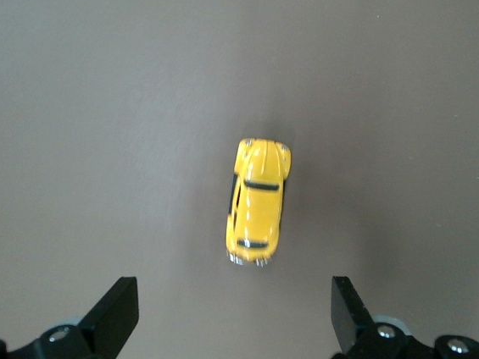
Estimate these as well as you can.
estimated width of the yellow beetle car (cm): 4.3
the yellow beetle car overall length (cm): 10.7
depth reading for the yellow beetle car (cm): 27.0
